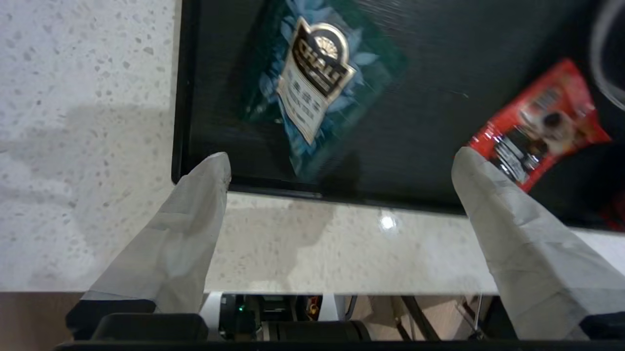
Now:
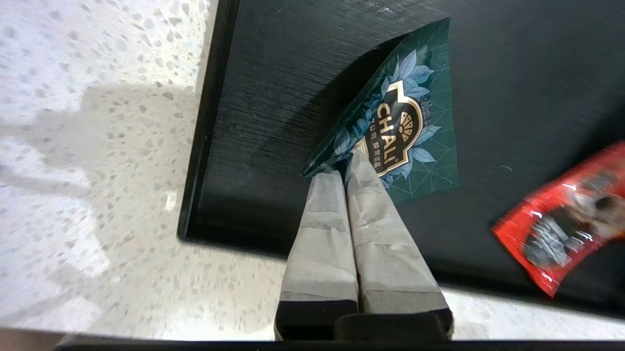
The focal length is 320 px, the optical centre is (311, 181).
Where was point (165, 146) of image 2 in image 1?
[150, 99]
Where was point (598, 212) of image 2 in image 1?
[547, 129]
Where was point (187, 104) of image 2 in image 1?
[166, 57]
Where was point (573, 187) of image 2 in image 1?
[523, 107]
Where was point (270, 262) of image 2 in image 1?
[261, 203]
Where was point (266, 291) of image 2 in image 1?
[259, 235]
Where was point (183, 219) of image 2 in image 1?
[175, 166]
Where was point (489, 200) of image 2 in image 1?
[452, 127]
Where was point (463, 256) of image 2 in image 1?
[435, 183]
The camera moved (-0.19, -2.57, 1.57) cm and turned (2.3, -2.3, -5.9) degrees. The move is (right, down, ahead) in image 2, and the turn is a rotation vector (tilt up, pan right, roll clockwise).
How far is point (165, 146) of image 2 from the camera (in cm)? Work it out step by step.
Same point in image 1: (150, 99)
Lens distortion: small
Corrected for the turn = (150, 99) rotated by (-2.3, 2.3, 5.9) degrees = (176, 99)
Parallax in y = 99 − 146 = -47 px
Pixels from centre = 99 − 181 = -82 px
Depth = (focal length × move down − pixels from centre × move ahead) ÷ parallax = (320 × (-2.57) − (-82) × 1.57) ÷ (-47) = (-822.4 − (-128.74)) ÷ (-47) = -693.66 ÷ (-47) = 14.8 cm
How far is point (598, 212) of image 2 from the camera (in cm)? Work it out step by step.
Same point in image 1: (547, 129)
Lens distortion: small
Corrected for the turn = (547, 129) rotated by (-2.3, 2.3, 5.9) degrees = (570, 166)
Parallax in y = 166 − 212 = -46 px
Pixels from centre = 166 − 181 = -15 px
Depth = (focal length × move down − pixels from centre × move ahead) ÷ parallax = (320 × (-2.57) − (-15) × 1.57) ÷ (-46) = (-822.4 − (-23.55)) ÷ (-46) = -798.85 ÷ (-46) = 17.4 cm
